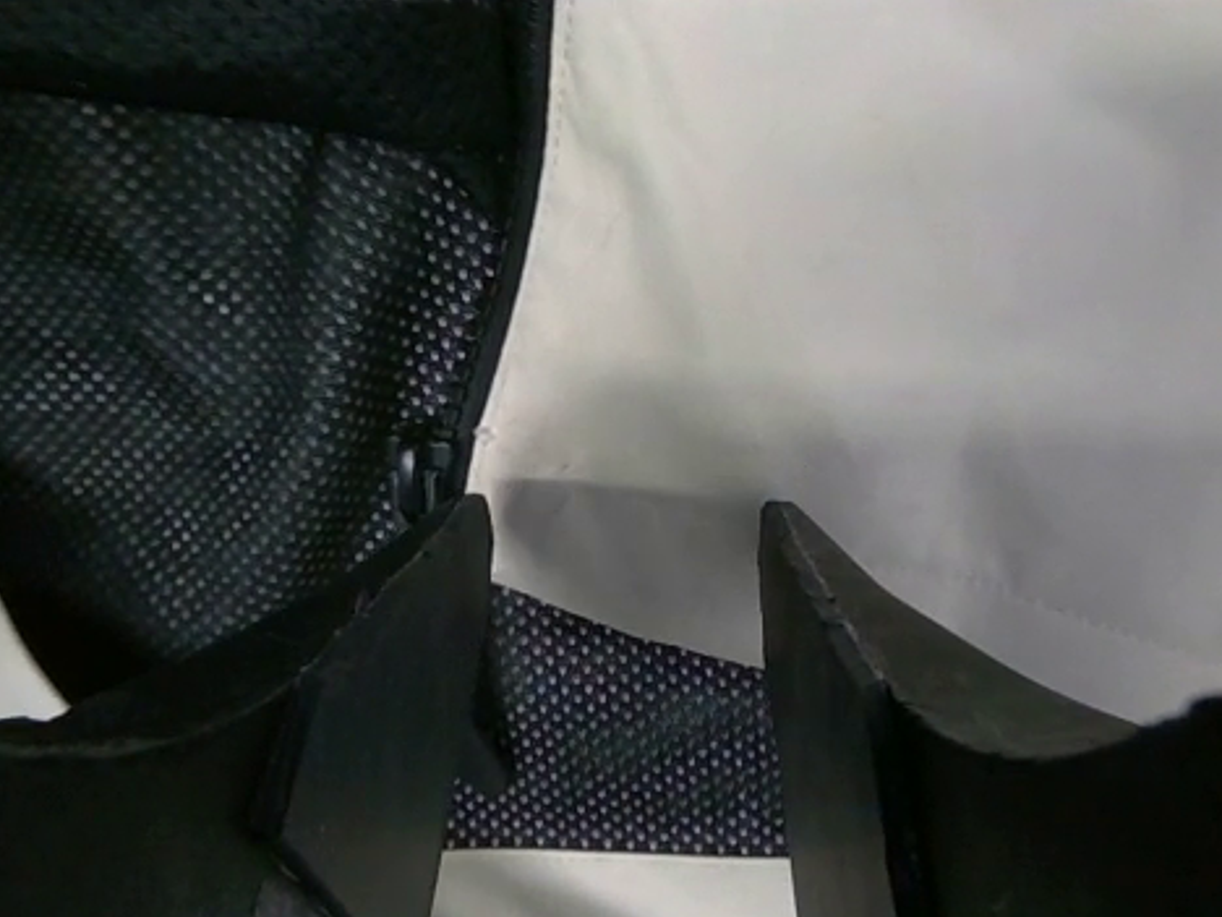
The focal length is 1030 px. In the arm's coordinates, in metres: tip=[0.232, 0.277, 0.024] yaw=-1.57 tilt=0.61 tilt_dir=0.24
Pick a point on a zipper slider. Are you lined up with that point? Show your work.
Zipper slider: pixel (424, 476)
Spot straight below the gripper: (630, 510)
Error right in the picture ≈ -0.030 m
Error up in the picture ≈ 0.005 m
Picture right, in the arm's axes = (cos(yaw), sin(yaw)) = (cos(-1.57), sin(-1.57)) = (0.001, -1.000)
Picture up, in the arm's axes = (-sin(yaw), cos(yaw)) = (1.000, 0.001)
Move = error right × picture right + error up × picture up = -0.030 × (0.001, -1.000) + 0.005 × (1.000, 0.001) = (0.005, 0.030) m
Goal = tip + move = (0.232, 0.277) + (0.005, 0.030) = (0.237, 0.307) m
Distance to move = √(0.005² + 0.030²) = 0.030 m
Lined up (within 0.02 m)? 0.030 ≥ 0.02, so no
